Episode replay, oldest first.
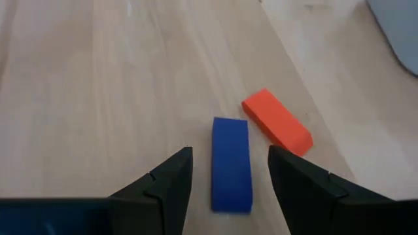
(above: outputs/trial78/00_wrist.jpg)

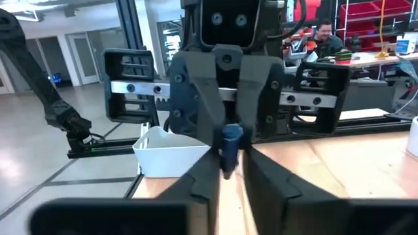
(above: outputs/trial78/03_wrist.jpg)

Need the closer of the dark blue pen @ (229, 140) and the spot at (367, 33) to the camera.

the dark blue pen @ (229, 140)

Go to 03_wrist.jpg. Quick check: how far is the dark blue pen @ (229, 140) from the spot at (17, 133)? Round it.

approx. 473 centimeters

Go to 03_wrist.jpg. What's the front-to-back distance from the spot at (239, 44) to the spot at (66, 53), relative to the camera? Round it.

approx. 444 centimeters

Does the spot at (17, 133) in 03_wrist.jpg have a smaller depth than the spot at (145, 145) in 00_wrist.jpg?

no

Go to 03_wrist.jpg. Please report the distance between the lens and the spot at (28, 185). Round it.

approx. 203 centimeters

